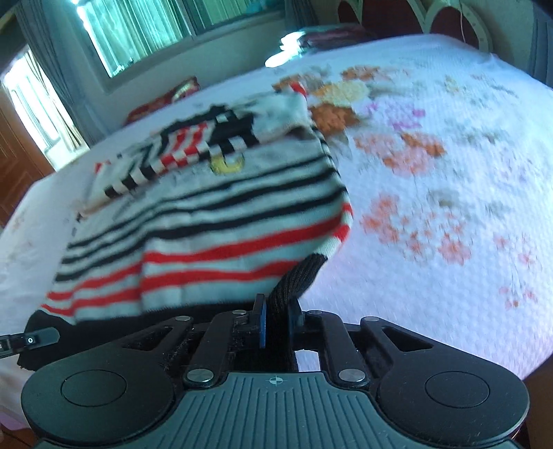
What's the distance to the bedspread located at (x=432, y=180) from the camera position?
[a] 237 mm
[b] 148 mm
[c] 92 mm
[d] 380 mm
a
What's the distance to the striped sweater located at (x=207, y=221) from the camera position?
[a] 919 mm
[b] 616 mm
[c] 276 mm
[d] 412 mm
c
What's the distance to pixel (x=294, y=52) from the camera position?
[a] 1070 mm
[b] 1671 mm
a
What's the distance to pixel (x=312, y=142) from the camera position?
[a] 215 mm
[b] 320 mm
b
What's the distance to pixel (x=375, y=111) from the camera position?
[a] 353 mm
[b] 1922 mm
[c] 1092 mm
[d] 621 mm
a
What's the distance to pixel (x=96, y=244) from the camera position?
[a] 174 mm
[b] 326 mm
b
